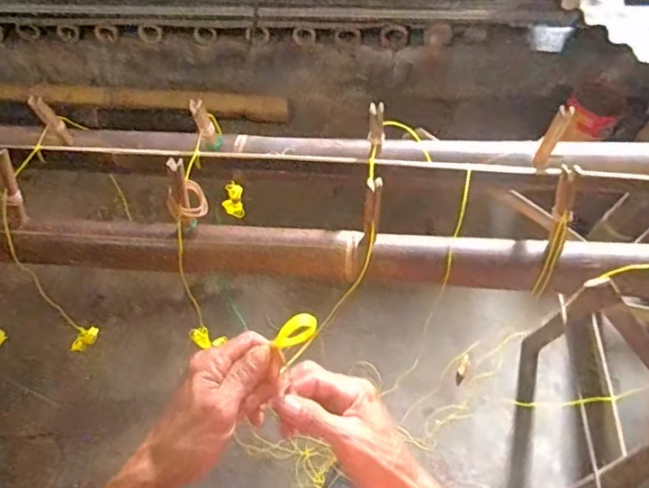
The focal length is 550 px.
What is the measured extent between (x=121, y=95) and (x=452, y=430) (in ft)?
4.65

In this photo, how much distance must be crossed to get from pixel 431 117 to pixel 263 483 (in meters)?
1.20

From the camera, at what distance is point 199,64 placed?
168.2 cm

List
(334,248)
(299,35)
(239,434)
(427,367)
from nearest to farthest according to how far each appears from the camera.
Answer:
(334,248) → (239,434) → (427,367) → (299,35)

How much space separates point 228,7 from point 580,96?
1066 mm

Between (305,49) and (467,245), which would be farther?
(305,49)

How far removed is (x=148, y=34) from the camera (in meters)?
1.64

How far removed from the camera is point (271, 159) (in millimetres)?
604

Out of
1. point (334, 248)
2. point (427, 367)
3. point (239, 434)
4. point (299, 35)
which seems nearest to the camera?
point (334, 248)

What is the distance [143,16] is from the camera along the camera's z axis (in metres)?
1.59

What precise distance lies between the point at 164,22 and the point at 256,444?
3.991 feet

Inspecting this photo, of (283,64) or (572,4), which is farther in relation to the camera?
(283,64)

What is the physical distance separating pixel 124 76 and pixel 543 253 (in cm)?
160.0

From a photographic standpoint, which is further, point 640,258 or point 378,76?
point 378,76

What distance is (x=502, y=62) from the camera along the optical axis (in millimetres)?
1689

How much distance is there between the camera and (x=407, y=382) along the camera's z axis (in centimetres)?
138.3

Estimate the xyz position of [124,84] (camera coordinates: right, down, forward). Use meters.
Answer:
(-0.668, -0.535, 1.782)

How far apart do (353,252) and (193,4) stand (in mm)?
1283

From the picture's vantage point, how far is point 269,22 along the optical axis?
5.122ft

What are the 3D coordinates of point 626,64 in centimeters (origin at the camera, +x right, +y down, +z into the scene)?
(84.0, -50.5, 160.8)

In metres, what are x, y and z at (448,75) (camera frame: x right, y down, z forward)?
(0.378, -0.519, 1.718)

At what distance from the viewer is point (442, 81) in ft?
5.67

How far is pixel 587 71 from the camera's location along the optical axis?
5.411 feet
